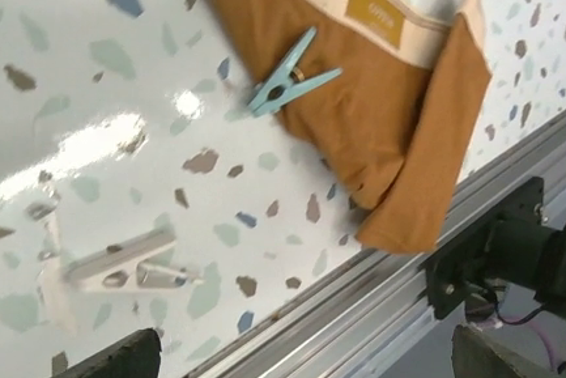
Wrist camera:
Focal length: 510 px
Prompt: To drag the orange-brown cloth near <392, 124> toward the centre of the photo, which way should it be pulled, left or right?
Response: Left.

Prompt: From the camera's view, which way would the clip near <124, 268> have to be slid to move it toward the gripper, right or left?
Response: Right.

